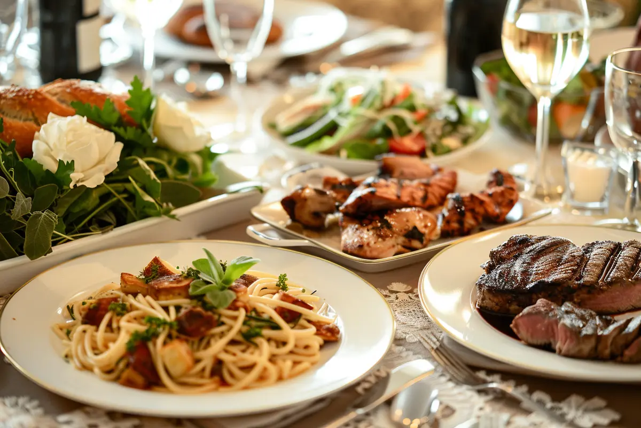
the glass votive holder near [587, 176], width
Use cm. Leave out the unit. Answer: 4.8
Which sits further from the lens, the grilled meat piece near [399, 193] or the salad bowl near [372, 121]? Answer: salad bowl
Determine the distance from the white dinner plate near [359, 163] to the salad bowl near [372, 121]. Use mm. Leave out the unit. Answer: 118
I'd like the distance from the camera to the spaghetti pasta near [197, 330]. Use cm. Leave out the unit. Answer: 77.4
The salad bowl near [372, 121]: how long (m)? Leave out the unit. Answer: 0.260
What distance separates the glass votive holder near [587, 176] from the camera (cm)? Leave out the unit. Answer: 106.0
